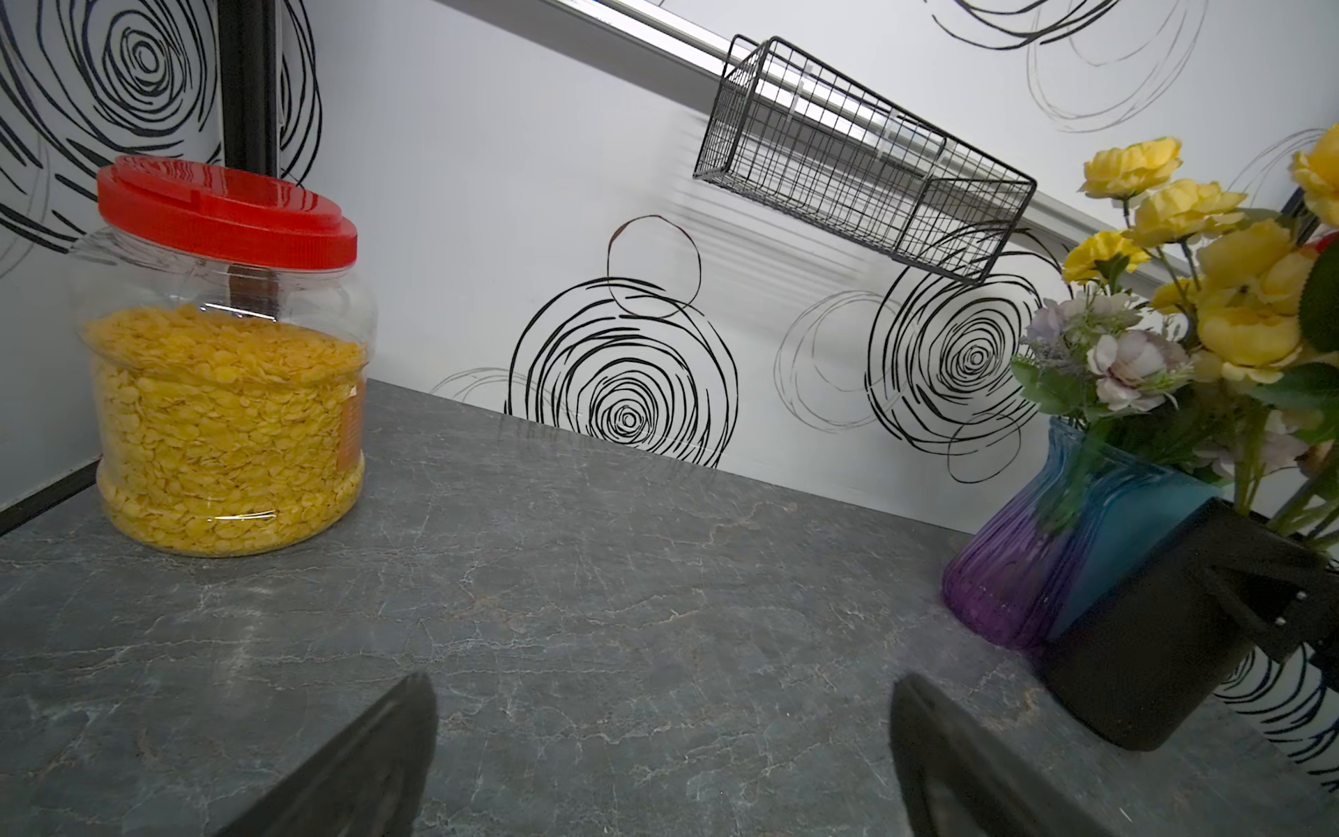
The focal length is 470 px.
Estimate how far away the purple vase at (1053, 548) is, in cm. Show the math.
Real size ≈ 22.0 cm
Edge pixels: (989, 640), (1123, 451)
Size in the image = sqrt((1123 - 989)^2 + (640 - 451)^2) = 232 px
Depth = focal length * real size / size in the image = 470 * 22.0 / 232 = 44.6 cm
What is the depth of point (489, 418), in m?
0.561
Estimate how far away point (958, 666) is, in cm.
45.0
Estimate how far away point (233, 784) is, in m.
0.206
